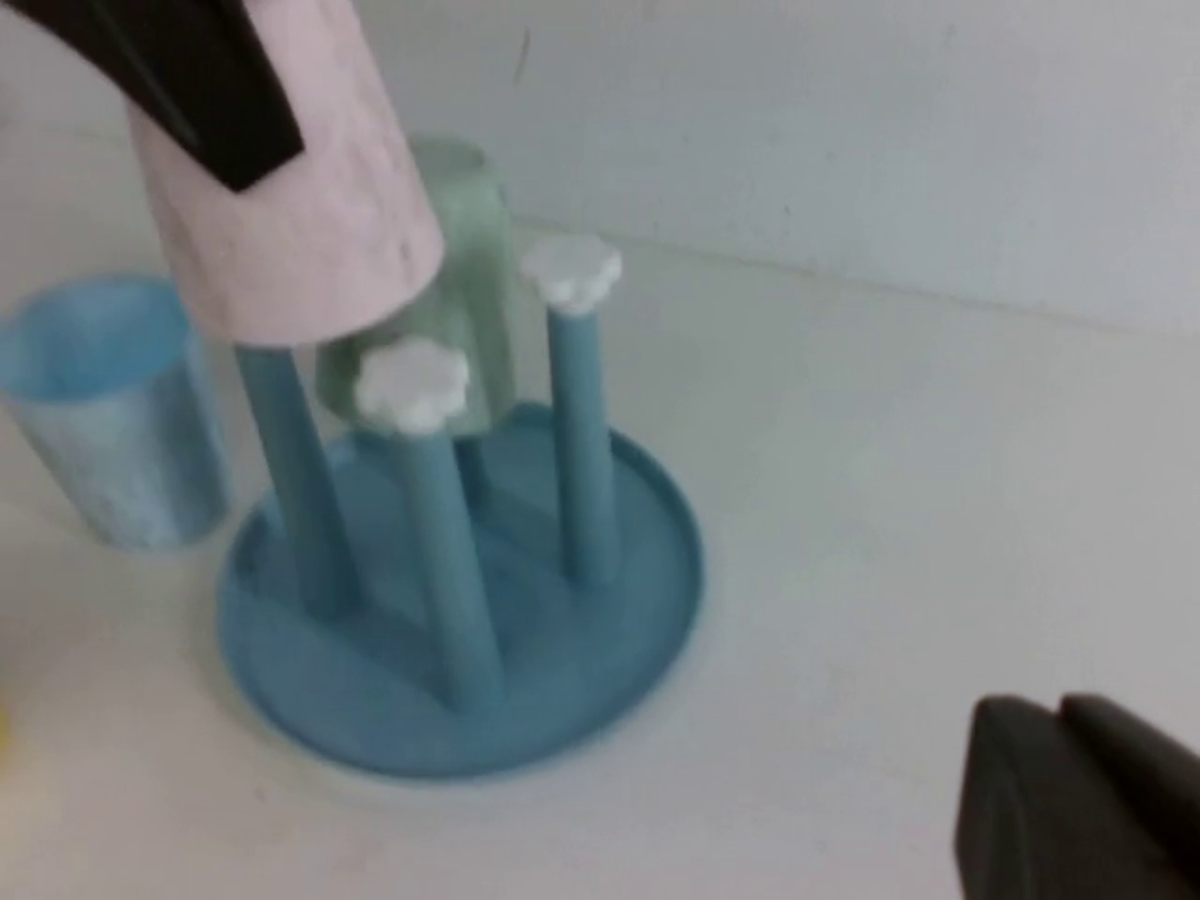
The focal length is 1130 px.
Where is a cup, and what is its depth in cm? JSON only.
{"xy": [135, 469], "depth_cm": 43.6}
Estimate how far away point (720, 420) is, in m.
0.512
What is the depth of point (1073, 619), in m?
0.428
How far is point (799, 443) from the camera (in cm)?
50.0
